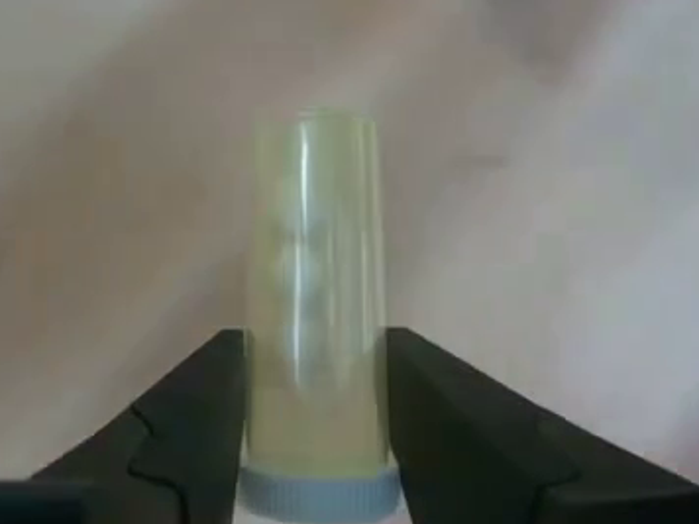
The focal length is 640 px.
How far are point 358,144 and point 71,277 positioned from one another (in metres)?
0.06

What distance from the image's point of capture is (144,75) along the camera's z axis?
12.3cm

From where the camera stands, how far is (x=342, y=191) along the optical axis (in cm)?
11.6

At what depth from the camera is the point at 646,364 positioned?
0.588ft

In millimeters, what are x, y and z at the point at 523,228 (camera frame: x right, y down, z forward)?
(41, -8, 161)

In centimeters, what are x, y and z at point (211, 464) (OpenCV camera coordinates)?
(-1.6, 2.3, 7.1)

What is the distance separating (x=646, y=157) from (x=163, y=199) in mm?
122

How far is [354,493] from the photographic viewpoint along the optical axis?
0.11 metres

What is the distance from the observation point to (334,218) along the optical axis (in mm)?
115

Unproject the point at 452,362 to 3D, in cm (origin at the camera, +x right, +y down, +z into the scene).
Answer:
(1.4, 1.4, 9.5)

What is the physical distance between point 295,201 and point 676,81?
0.376 feet

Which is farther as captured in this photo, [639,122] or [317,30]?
[639,122]

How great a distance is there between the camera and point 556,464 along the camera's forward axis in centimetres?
6.6

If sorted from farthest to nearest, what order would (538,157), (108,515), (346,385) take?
(538,157) > (346,385) > (108,515)

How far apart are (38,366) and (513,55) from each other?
127mm

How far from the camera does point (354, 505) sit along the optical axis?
0.11 m

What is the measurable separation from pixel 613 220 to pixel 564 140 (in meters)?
0.03

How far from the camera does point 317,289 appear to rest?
113 mm

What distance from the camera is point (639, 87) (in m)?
0.17

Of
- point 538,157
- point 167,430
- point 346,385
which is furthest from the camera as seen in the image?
point 538,157

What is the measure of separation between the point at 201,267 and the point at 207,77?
40 millimetres

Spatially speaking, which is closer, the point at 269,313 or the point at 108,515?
the point at 108,515

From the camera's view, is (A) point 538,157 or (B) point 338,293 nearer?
(B) point 338,293
